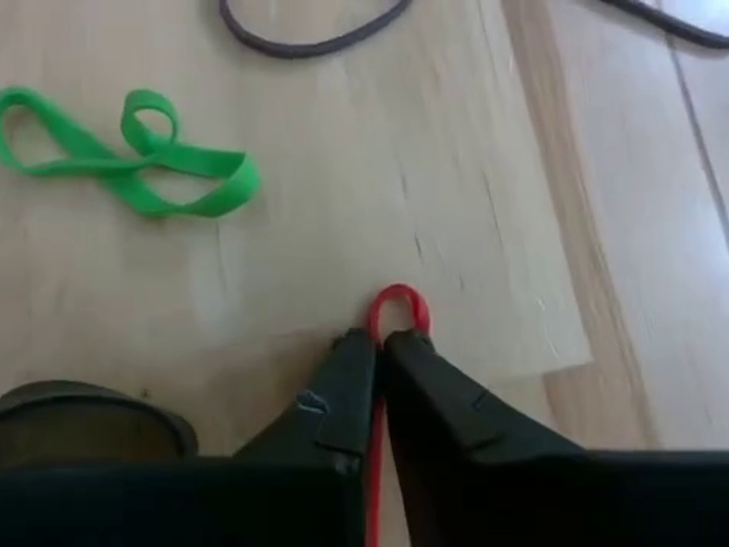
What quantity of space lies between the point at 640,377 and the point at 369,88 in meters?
0.084

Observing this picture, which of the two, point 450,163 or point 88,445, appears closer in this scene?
point 88,445

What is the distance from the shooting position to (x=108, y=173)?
0.095m

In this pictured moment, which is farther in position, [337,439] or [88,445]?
[88,445]

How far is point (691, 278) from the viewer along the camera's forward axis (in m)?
0.111

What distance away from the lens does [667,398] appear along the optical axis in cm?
10.7

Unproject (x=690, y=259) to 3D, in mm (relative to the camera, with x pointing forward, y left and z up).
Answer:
(111, -71, 3)

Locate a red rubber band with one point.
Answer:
(397, 312)

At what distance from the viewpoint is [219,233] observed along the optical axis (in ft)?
0.323

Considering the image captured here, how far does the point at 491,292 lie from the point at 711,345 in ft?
0.165

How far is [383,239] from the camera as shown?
103mm

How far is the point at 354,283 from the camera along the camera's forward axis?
102 millimetres

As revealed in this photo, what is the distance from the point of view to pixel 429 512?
7.6 centimetres

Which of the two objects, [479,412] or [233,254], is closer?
[479,412]

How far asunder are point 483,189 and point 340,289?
3.7cm

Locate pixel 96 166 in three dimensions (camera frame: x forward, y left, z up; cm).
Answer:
(9.3, 5.2, 2.1)

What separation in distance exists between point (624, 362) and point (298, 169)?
0.080 m

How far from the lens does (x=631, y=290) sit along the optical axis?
0.109 m
